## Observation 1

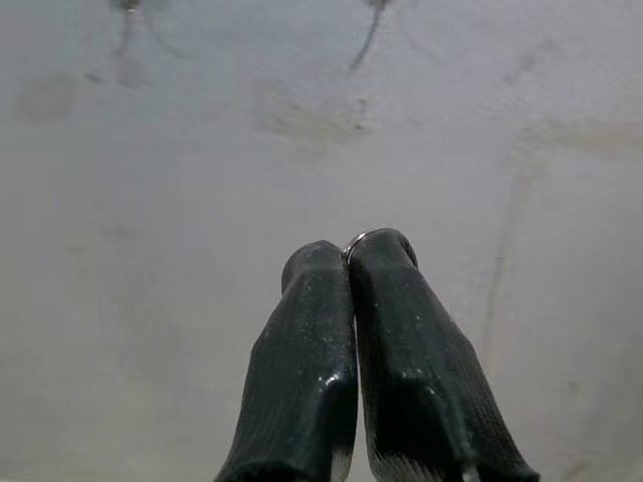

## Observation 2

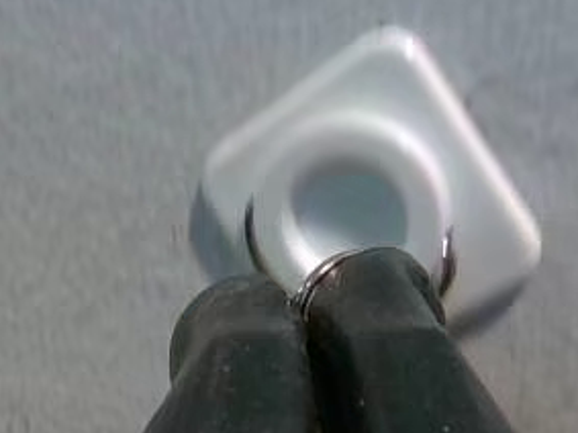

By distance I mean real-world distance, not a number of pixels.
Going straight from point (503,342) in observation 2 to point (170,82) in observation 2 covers 2.5 inches.
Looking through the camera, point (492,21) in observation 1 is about 16.2 inches away.
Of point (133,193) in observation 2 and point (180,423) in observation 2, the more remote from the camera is point (133,193) in observation 2.
